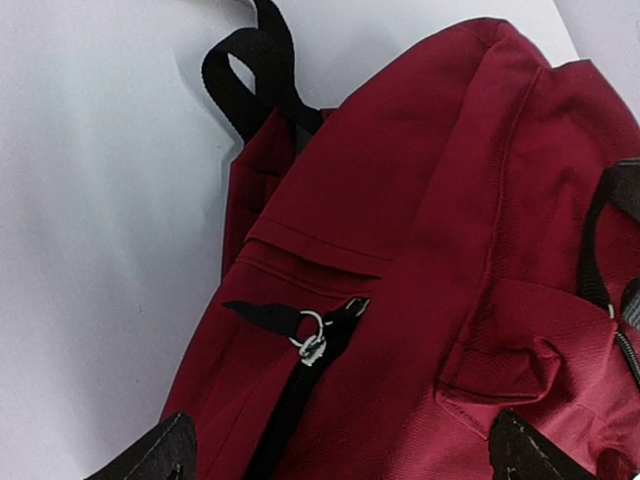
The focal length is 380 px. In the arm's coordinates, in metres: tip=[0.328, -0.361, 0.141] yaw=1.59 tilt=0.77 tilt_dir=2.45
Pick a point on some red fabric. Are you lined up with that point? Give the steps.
Red fabric: at (436, 200)
Spot straight below the gripper: (307, 407)
Gap right in the image: about 0.049 m
Gap up in the image: about 0.072 m
Image right, in the arm's axes = (cos(yaw), sin(yaw)) = (cos(1.59), sin(1.59)) = (-0.019, 1.000)
Image up, in the arm's axes = (-sin(yaw), cos(yaw)) = (-1.000, -0.019)
Move = gap right * image right + gap up * image up = 0.049 * (-0.019, 1.000) + 0.072 * (-1.000, -0.019) = (-0.073, 0.048) m
Goal = tip + move = (0.328, -0.361) + (-0.073, 0.048) = (0.255, -0.313) m
Length of the move = sqrt((-0.073)^2 + 0.048^2) = 0.087 m
Lined up (within 0.02 m)? 0.087 >= 0.02, so no
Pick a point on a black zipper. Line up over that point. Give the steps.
Black zipper: at (321, 348)
Spot straight below the gripper: (307, 407)
Gap right in the image: about 0.006 m
Gap up in the image: about 0.019 m
Image right, in the arm's axes = (cos(yaw), sin(yaw)) = (cos(1.59), sin(1.59)) = (-0.019, 1.000)
Image up, in the arm's axes = (-sin(yaw), cos(yaw)) = (-1.000, -0.019)
Move = gap right * image right + gap up * image up = 0.006 * (-0.019, 1.000) + 0.019 * (-1.000, -0.019) = (-0.019, 0.006) m
Goal = tip + move = (0.328, -0.361) + (-0.019, 0.006) = (0.309, -0.355) m
Length of the move = sqrt((-0.019)^2 + 0.006^2) = 0.01992 m
Lined up before moving (within 0.02 m)? 0.01992 < 0.02, so yes
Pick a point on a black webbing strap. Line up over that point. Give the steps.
Black webbing strap: at (264, 47)
Spot straight below the gripper: (307, 407)
Gap right in the image: about -0.002 m
Gap up in the image: about 0.161 m
Image right, in the arm's axes = (cos(yaw), sin(yaw)) = (cos(1.59), sin(1.59)) = (-0.019, 1.000)
Image up, in the arm's axes = (-sin(yaw), cos(yaw)) = (-1.000, -0.019)
Move = gap right * image right + gap up * image up = -0.002 * (-0.019, 1.000) + 0.161 * (-1.000, -0.019) = (-0.161, -0.005) m
Goal = tip + move = (0.328, -0.361) + (-0.161, -0.005) = (0.167, -0.366) m
Length of the move = sqrt((-0.161)^2 + (-0.005)^2) = 0.161 m
Lined up before moving (within 0.02 m)? 0.161 >= 0.02, so no
